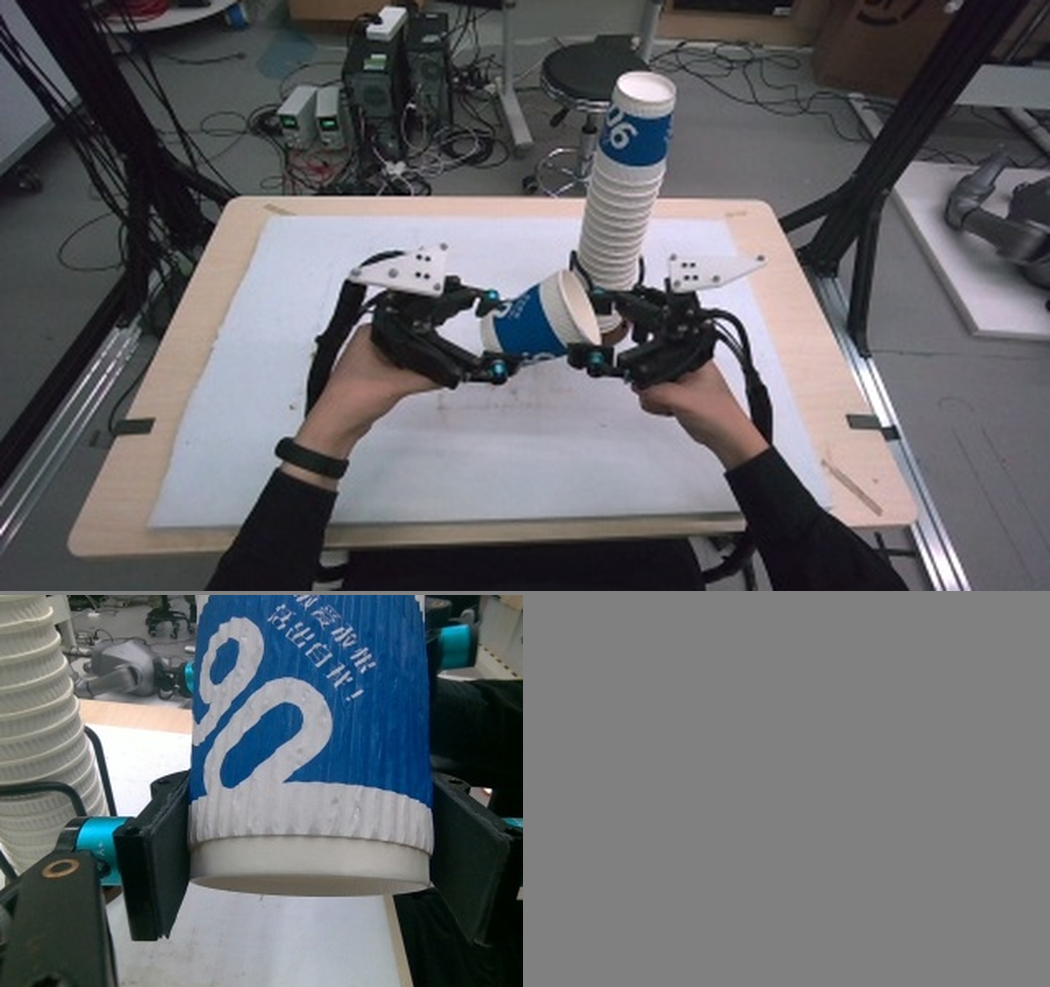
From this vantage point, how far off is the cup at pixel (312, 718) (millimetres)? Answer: 76
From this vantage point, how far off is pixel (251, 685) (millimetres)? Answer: 80
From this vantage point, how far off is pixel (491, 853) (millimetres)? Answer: 73
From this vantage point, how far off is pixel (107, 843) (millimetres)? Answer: 83
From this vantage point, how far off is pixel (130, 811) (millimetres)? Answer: 403
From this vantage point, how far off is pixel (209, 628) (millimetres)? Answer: 90
